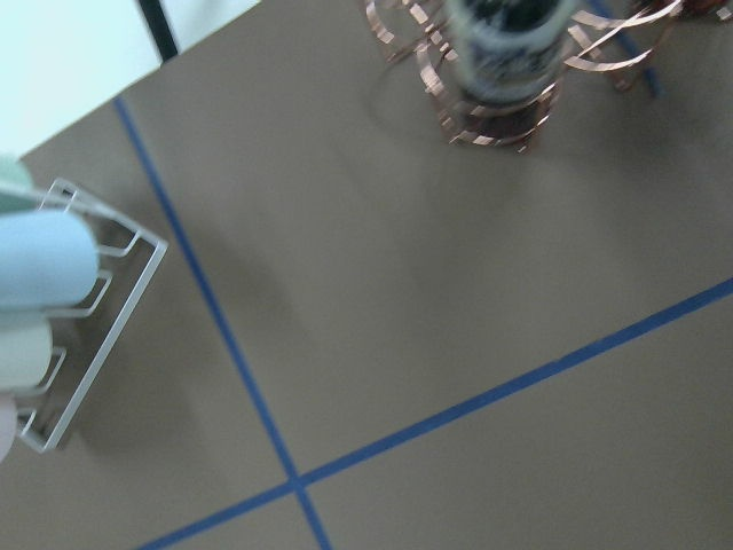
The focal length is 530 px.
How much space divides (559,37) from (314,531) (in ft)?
1.277

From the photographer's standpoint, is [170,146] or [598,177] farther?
[170,146]

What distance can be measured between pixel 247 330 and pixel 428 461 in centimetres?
18.2

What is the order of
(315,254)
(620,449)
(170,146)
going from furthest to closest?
1. (170,146)
2. (315,254)
3. (620,449)

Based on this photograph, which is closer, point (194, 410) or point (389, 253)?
point (389, 253)

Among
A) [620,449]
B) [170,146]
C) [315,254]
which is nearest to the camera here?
[620,449]

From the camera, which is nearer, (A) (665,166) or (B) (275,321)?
(A) (665,166)

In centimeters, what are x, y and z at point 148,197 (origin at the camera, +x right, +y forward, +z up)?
(-19.8, 48.1, 7.3)

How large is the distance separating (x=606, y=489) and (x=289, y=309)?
0.277m

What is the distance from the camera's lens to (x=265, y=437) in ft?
1.455

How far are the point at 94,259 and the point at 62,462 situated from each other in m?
0.217

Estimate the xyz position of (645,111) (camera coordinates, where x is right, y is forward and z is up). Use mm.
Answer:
(207, 395, 124)

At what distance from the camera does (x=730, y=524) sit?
14.48 inches

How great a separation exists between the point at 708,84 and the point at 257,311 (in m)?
0.387

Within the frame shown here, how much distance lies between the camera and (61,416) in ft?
1.588

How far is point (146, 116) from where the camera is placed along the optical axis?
48.8 centimetres

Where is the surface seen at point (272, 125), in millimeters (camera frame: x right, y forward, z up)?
(-82, 460, 132)

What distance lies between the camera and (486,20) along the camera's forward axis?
0.824 feet

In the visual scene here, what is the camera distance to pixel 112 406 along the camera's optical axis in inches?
18.73

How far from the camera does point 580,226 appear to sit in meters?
0.399

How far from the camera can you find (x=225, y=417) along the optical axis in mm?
452

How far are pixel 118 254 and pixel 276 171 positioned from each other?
0.165 meters

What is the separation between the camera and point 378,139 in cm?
43.8
